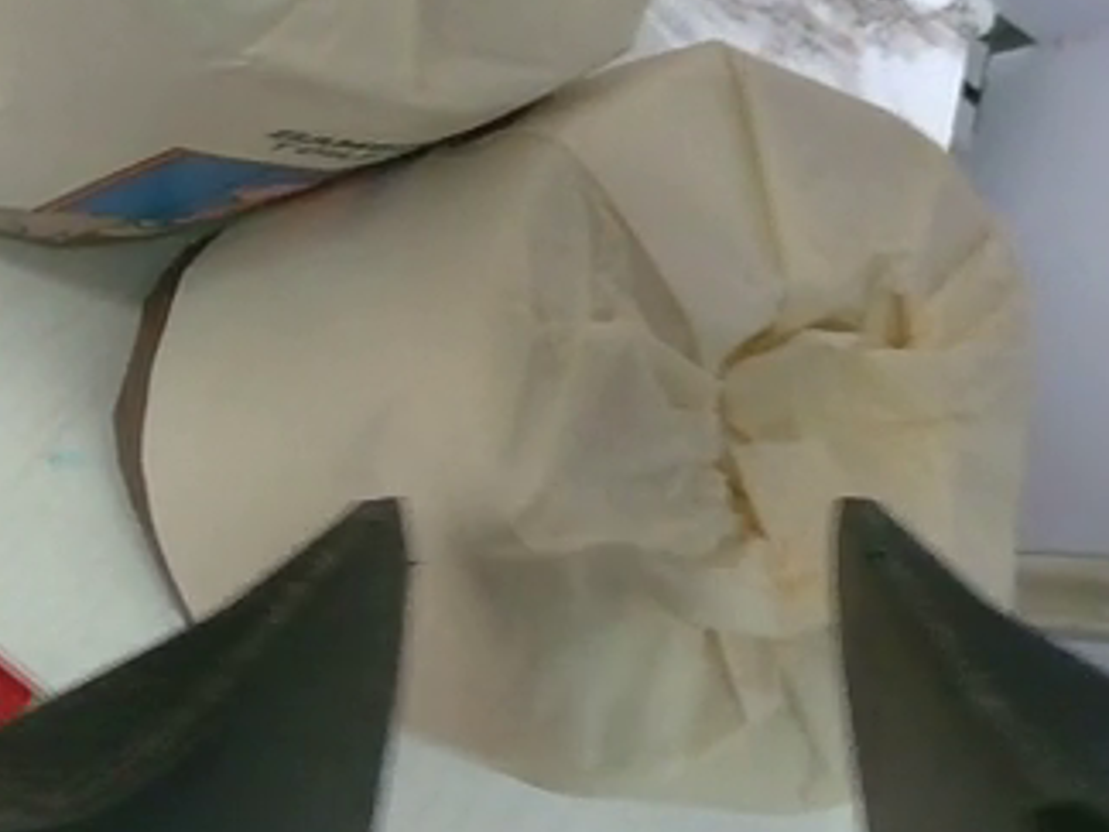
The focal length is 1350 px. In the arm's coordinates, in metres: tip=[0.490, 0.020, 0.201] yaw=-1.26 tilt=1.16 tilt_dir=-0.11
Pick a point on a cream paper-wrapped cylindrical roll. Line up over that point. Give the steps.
Cream paper-wrapped cylindrical roll: at (665, 316)
Where the gripper would land: (475, 534)
Error right in the image ≈ 0.016 m
Error up in the image ≈ 0.027 m
Image right, in the arm's axes = (cos(yaw), sin(yaw)) = (cos(-1.26), sin(-1.26)) = (0.306, -0.952)
Image up, in the arm's axes = (-sin(yaw), cos(yaw)) = (0.952, 0.306)
Move = error right × image right + error up × image up = 0.016 × (0.306, -0.952) + 0.027 × (0.952, 0.306) = (0.031, -0.007) m
Goal = tip + move = (0.490, 0.020) + (0.031, -0.007) = (0.521, 0.013) m
Distance to move = √(0.031² + (-0.007)²) = 0.032 m
Lined up to begin with (within 0.02 m)? 0.032 ≥ 0.02, so no
